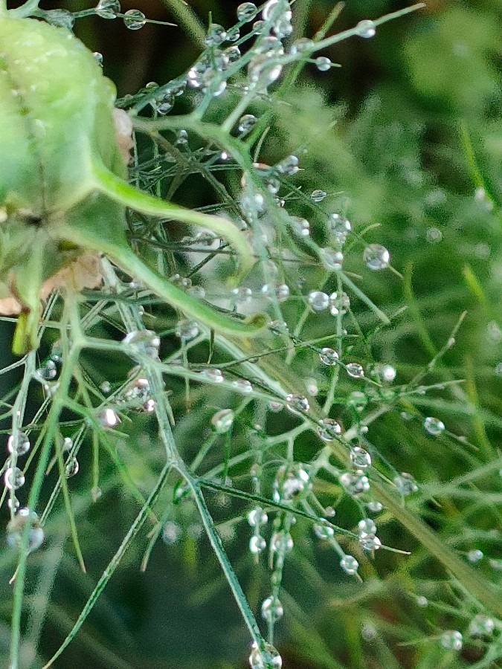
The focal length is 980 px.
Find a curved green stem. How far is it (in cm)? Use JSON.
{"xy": [172, 212], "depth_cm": 5.8}
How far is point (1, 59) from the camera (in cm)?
6.0
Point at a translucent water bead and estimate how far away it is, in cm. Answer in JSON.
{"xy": [20, 530], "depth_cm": 7.7}
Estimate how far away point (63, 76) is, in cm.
6.0
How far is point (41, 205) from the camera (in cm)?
5.9
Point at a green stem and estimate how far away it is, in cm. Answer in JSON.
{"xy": [171, 290], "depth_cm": 6.0}
